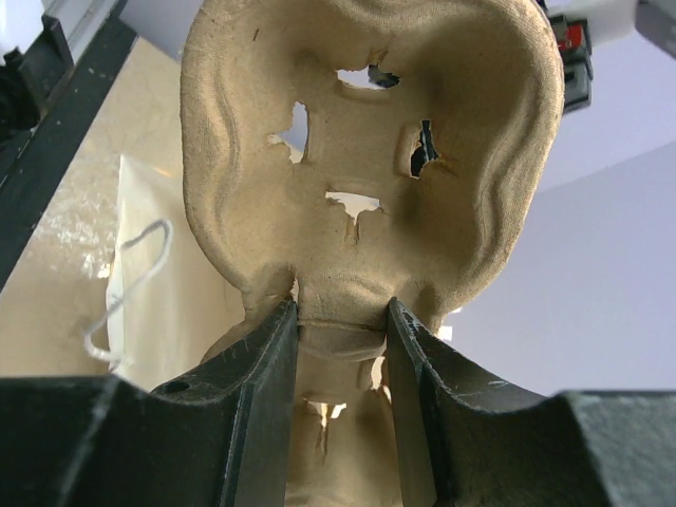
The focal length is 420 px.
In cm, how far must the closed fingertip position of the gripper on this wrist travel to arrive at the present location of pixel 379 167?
5.4

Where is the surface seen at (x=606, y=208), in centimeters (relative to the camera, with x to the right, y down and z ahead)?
(46.6, -9.2, 73.7)

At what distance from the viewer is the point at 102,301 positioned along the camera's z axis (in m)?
0.430

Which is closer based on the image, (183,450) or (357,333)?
(183,450)

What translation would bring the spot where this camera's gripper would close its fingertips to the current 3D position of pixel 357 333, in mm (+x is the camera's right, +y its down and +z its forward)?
(5, 7, -10)

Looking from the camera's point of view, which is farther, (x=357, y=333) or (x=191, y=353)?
(x=191, y=353)

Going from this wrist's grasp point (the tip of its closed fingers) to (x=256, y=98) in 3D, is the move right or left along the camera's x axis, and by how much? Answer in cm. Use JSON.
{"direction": "left", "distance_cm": 2.6}

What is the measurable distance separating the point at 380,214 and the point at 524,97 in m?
0.064

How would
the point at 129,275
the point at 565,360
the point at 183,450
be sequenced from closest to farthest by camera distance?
the point at 183,450 → the point at 129,275 → the point at 565,360

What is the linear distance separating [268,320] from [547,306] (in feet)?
2.401

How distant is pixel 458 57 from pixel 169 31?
621 mm

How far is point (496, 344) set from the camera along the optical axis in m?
0.776

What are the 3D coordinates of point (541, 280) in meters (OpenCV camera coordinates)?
(0.362, 0.038, 0.768)

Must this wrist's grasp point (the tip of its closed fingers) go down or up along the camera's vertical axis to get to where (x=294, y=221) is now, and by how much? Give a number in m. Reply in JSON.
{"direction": "up", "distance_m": 0.032}

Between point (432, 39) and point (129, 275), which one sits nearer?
point (432, 39)

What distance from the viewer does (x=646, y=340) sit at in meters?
0.615

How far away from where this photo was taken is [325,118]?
5.72 inches

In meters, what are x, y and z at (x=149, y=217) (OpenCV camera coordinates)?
(-0.237, -0.052, 0.497)

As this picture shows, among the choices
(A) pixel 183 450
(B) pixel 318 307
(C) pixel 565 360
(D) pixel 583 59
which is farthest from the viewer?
(C) pixel 565 360

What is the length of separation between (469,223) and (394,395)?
0.057m

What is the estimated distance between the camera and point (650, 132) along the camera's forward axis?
0.696 m

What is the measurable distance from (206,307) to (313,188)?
0.402 m

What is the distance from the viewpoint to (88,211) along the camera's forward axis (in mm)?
447

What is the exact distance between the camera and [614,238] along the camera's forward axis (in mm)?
708

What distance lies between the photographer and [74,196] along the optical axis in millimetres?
442

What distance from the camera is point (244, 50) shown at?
0.370 feet

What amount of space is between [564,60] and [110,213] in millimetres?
463
